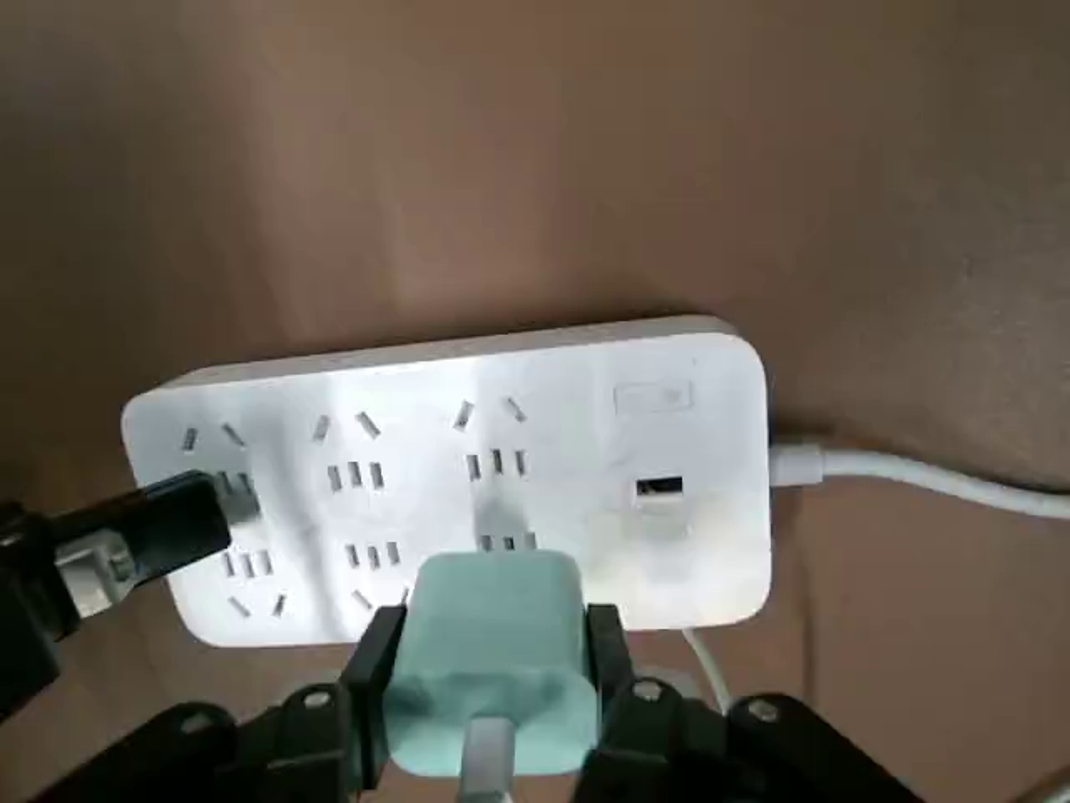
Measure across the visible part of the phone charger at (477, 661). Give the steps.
True span ≈ 3.7 cm
Opposite edges: (393, 665), (587, 658)
Apparent span = √((587 - 393)² + (665 - 658)²) = 194 px
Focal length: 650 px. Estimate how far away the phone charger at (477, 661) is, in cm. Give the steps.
Distance = focal length · true span / apparent span = 650 · 3.7 / 194 = 12.4 cm
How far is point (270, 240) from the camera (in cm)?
19.5
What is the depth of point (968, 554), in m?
0.207
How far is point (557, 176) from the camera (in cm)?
18.4
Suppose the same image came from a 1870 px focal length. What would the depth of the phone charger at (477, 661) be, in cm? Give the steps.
Distance = focal length · true span / apparent span = 1870 · 3.7 / 194 = 35.7 cm
